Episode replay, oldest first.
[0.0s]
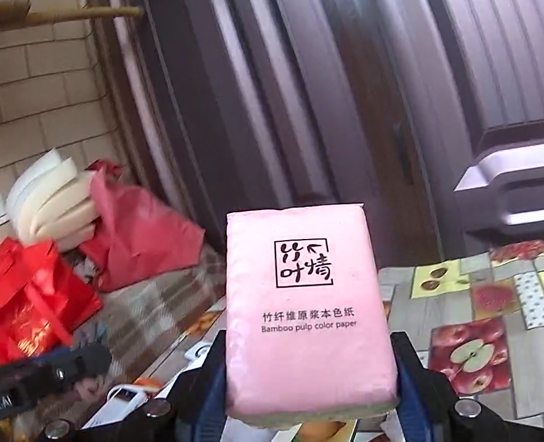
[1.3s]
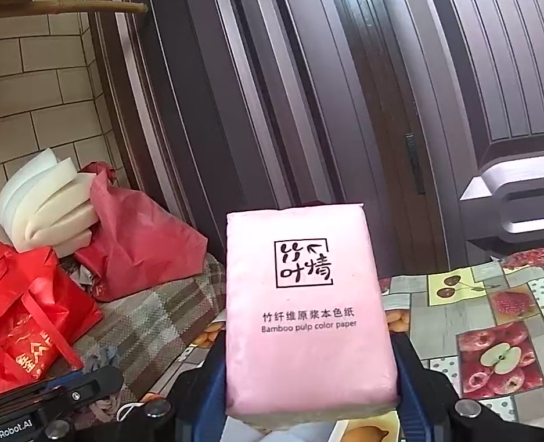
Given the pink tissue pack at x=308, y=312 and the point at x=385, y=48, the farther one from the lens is the point at x=385, y=48.
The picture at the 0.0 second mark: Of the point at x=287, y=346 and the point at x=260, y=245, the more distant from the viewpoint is the point at x=260, y=245.
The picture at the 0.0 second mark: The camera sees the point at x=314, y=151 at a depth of 103.3 cm.
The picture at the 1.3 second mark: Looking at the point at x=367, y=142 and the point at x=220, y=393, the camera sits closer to the point at x=220, y=393.
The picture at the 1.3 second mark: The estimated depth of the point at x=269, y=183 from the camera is 112.9 cm.
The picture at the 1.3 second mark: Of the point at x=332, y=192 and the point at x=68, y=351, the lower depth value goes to the point at x=68, y=351.
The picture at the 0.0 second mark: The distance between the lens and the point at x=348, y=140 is 95.4 cm.
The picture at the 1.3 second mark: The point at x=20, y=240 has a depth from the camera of 66.1 cm.
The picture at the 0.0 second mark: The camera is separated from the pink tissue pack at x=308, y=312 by 9.6 cm.
